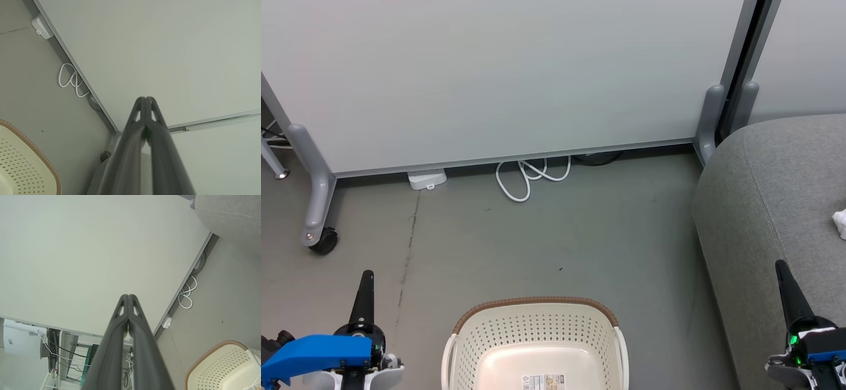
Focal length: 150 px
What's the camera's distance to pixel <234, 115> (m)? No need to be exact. That's 0.79 meters.
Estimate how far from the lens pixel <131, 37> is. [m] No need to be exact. Looks like 0.64 meters.
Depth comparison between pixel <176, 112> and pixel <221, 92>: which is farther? Pixel <176, 112> is the more distant one.
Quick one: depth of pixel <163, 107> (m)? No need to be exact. It's 0.83 meters away.
